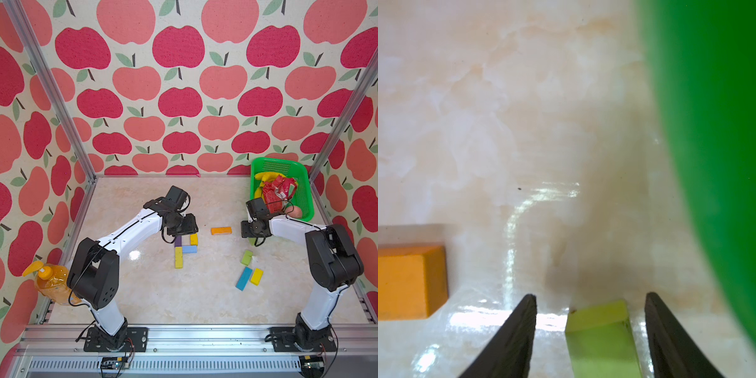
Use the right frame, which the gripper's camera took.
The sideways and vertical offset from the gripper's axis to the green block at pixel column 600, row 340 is 0.6 cm to the right and 0.8 cm down.
